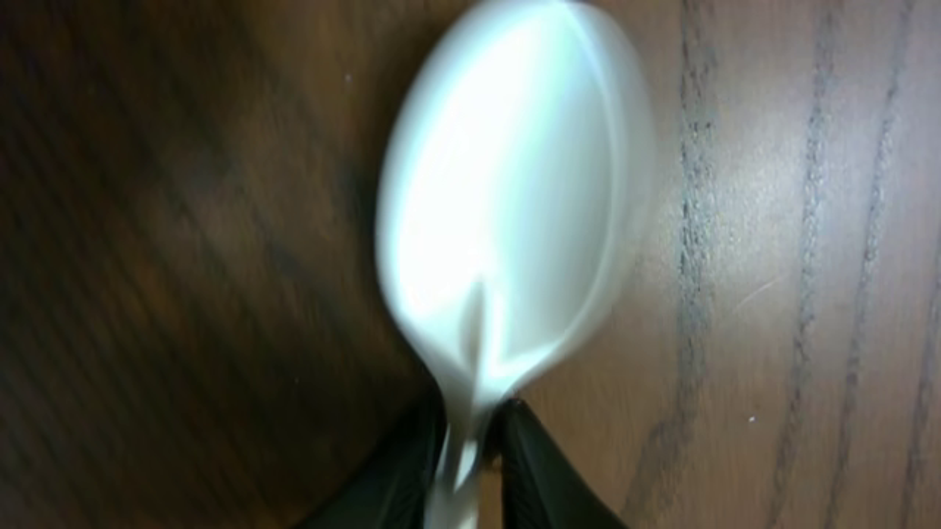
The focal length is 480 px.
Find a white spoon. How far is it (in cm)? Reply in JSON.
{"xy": [515, 191], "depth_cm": 8.2}
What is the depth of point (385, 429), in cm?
9.5
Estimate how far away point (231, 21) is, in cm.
7.4
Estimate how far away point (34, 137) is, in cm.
7.7
